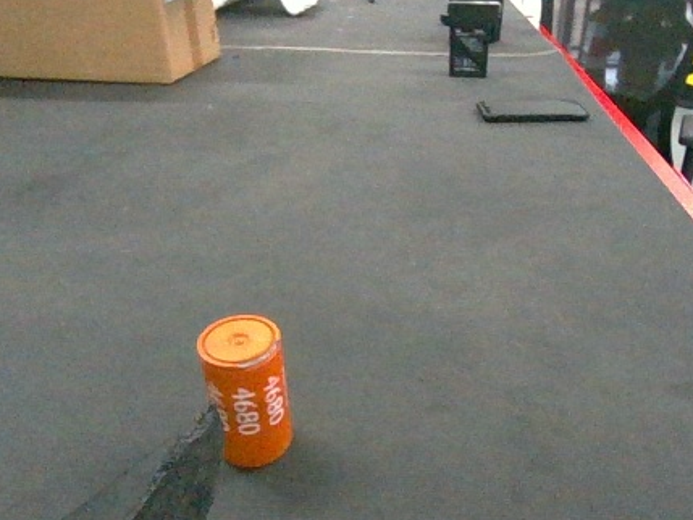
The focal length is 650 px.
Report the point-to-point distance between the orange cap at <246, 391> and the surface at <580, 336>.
27.6 centimeters.

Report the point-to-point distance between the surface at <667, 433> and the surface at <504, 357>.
12.4 centimeters.

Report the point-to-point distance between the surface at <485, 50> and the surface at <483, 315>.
85.5 centimeters.

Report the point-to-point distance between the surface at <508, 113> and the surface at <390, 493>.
76.8 centimeters.

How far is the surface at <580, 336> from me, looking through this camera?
49.4 centimeters.

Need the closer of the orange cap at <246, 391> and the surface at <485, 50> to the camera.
The orange cap at <246, 391>.

